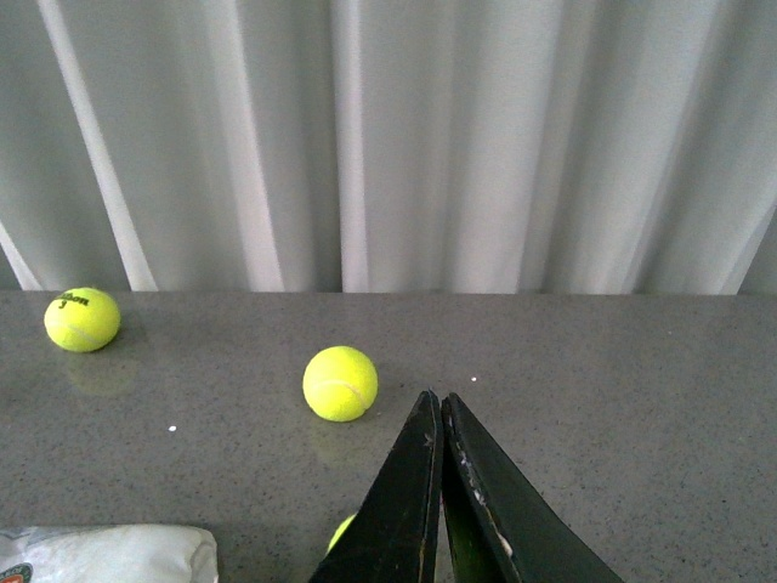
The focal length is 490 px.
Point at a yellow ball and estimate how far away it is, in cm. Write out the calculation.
Position in the image: (341, 377)
Opposite edges: (302, 383), (376, 383)
Size in pixels = 376 - 302 = 74 px
Real size ≈ 6.5 cm
Depth = focal length × real size / size in pixels = 490 × 6.5 / 74 = 43.0 cm
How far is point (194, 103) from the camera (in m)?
0.537
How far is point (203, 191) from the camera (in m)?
0.599
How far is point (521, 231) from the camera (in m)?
0.599
